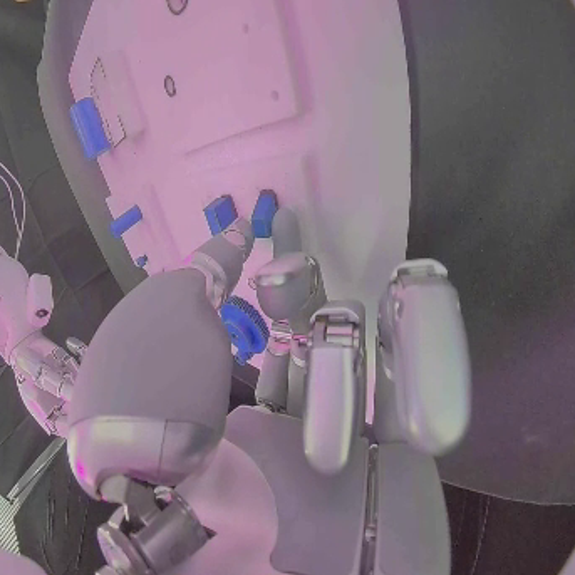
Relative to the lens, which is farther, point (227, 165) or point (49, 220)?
point (49, 220)

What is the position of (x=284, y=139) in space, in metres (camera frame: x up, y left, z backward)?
(0.062, 0.000, -0.110)

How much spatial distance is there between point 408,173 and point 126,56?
0.225m

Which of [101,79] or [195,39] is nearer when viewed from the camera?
[195,39]

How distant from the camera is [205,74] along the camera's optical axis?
0.106 metres

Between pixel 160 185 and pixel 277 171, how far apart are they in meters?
0.140

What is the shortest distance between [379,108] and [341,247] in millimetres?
64

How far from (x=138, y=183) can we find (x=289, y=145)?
19.9cm

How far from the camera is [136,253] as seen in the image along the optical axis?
0.951 ft

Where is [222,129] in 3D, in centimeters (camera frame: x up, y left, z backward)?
(7.8, 3.8, -12.2)

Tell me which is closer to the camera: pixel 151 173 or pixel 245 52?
pixel 245 52

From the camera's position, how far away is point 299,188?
12.0 cm

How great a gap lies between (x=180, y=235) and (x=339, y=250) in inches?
6.41

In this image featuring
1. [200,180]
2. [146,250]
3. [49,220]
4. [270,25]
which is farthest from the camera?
[49,220]

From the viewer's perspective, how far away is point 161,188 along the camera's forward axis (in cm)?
19.1

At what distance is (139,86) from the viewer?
0.134 m

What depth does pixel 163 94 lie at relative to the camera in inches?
5.06

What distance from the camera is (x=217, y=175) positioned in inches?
5.73

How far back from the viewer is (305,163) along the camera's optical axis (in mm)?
112

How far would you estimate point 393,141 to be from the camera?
0.087m

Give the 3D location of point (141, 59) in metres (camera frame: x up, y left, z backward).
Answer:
(0.146, 0.109, -0.118)

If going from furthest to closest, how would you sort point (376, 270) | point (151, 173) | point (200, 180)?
point (151, 173)
point (200, 180)
point (376, 270)

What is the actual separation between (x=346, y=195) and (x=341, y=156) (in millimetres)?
16
